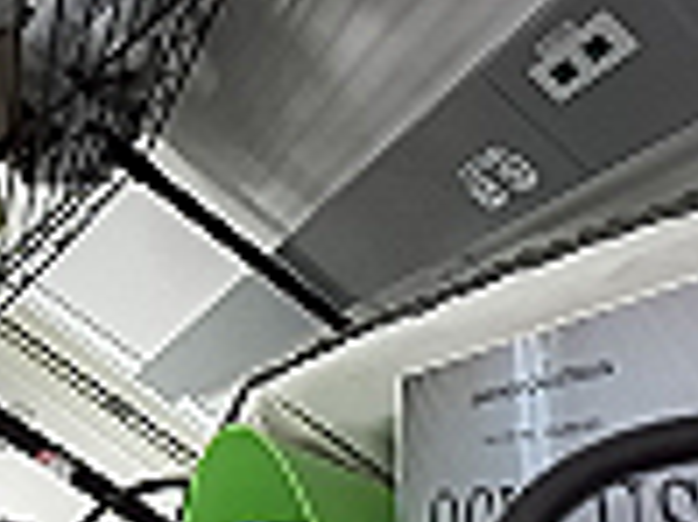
Input: What's the range from the camera to the surface at (52, 356)?
1: 157.2 cm
2: 450.3 cm
3: 266.0 cm
Output: 3
Input: I'm trying to tell which is farther from the camera, the surface at (391, 151) or the surface at (3, 384).
1: the surface at (3, 384)
2: the surface at (391, 151)
Output: 1
Input: what is distance of the surface at (95, 454) to the camera
1: 139.1 cm
2: 270.4 cm
3: 71.6 cm
Output: 2
Input: I want to know how far the surface at (186, 306) is from the camera.
1: 55.9 cm
2: 13.3 cm
3: 27.3 cm
4: 114.8 cm
Output: 4
Input: Checking: how far is the surface at (602, 10) from my camera right now?
1: 82.5 cm
2: 55.2 cm
3: 37.0 cm
Output: 3
Input: Quick check: how far is the surface at (391, 151) from the surface at (52, 356)?
1: 252.3 cm
2: 139.8 cm
Output: 1
Input: What is the true 3D distance from the surface at (3, 384) to the surface at (250, 88)?
1: 397.5 cm
2: 250.2 cm
Output: 2
